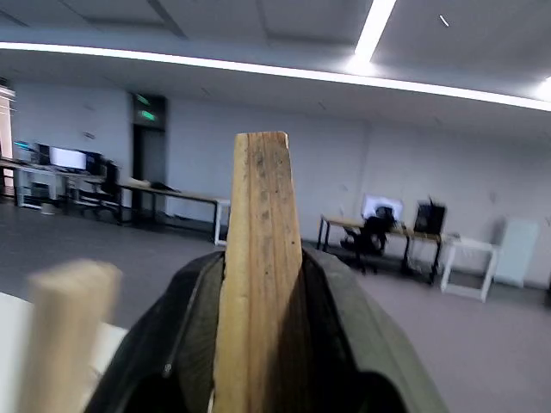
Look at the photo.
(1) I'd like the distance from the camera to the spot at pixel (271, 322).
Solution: 78 mm.
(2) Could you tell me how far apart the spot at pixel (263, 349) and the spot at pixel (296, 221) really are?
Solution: 47 mm.
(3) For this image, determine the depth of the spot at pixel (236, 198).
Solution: 112 mm.
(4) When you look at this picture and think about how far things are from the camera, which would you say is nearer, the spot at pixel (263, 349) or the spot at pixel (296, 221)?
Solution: The spot at pixel (263, 349).
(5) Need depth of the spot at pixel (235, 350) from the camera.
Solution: 74 mm.
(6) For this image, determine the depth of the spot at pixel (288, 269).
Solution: 88 mm.
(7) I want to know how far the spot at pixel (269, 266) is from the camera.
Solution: 89 mm.
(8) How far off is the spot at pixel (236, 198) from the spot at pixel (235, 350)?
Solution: 61 mm.
